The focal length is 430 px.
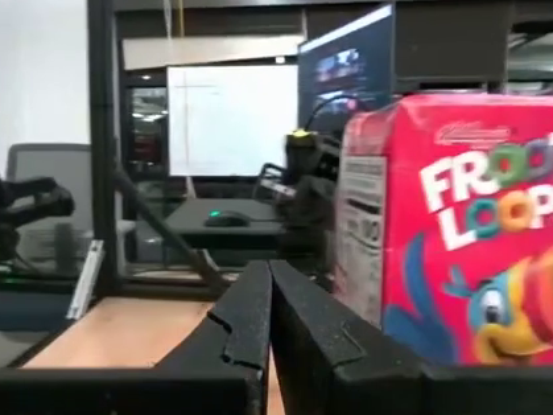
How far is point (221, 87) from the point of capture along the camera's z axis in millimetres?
3497

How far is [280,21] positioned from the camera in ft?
12.368

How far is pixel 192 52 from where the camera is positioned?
3.658 meters

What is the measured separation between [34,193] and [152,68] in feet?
9.916

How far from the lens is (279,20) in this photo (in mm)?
3768

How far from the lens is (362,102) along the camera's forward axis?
4.227ft

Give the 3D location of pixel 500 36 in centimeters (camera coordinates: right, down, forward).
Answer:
(181.8, -139.8, 366.6)

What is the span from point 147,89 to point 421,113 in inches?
148.46

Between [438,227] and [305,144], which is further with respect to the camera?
[305,144]

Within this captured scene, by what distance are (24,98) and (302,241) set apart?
2794 mm

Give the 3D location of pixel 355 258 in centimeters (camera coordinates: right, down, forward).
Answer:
(2.4, 1.6, 13.7)

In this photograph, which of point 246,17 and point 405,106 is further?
point 246,17

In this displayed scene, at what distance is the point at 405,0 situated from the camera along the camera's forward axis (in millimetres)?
3761

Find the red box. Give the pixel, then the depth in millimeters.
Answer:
(515, 230), 121 millimeters

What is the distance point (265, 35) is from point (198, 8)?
0.639 meters

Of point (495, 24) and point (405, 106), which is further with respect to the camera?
point (495, 24)

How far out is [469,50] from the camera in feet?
12.083

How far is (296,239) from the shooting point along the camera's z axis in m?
0.752
